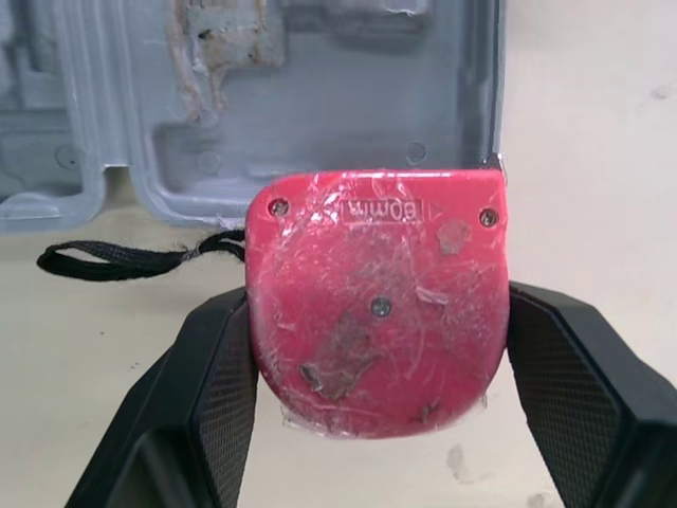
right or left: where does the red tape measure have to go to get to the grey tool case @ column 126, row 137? left
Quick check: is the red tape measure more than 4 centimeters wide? yes
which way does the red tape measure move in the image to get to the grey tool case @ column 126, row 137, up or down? up
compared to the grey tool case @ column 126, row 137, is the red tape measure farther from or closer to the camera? closer
